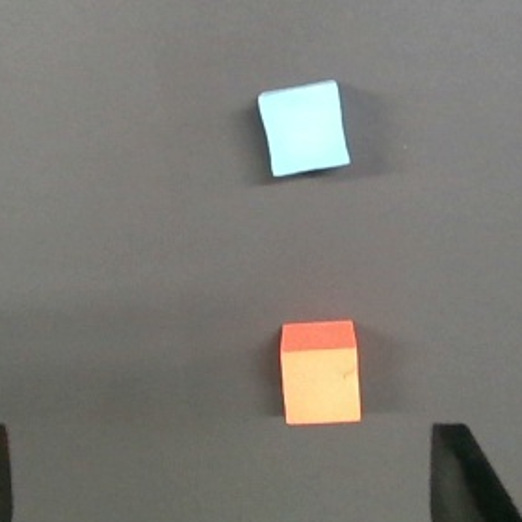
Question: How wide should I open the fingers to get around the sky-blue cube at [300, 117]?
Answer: 5.7 cm

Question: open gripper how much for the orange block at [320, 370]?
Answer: 5.9 cm

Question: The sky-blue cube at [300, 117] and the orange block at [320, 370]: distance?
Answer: 20.1 cm

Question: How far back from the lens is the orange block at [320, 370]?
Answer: 57.2 cm

